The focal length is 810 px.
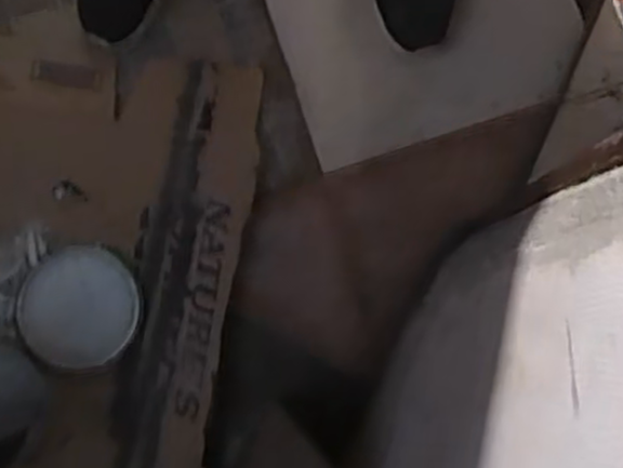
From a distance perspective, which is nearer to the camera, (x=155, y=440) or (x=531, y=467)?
(x=531, y=467)

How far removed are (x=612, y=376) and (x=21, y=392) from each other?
2.865 feet

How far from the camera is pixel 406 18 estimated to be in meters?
1.026

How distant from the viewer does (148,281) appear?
1.087 m

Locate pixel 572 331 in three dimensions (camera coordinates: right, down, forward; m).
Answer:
(0.121, 0.044, 0.383)

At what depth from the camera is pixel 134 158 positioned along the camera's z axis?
110.4cm

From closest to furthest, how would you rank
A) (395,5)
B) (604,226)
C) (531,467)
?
1. (531,467)
2. (604,226)
3. (395,5)

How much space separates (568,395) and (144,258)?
0.812 m

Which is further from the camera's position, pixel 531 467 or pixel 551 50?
pixel 551 50

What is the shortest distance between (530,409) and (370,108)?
75.9 cm

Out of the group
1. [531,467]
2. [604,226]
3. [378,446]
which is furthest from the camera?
[378,446]

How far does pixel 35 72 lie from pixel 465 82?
0.605 m

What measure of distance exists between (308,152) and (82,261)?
1.092ft

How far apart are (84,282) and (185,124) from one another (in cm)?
24.9

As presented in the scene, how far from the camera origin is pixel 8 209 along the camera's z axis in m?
1.100

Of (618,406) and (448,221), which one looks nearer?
(618,406)

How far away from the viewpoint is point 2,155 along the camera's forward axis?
1097mm

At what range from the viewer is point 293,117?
43.25 inches

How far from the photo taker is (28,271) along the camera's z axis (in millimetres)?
1099

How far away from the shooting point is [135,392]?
1071mm

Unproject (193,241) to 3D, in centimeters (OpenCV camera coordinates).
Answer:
(-15.8, 0.8, 109.2)

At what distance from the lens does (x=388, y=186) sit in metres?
1.090

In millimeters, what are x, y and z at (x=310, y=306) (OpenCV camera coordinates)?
(-1, 88, 1032)
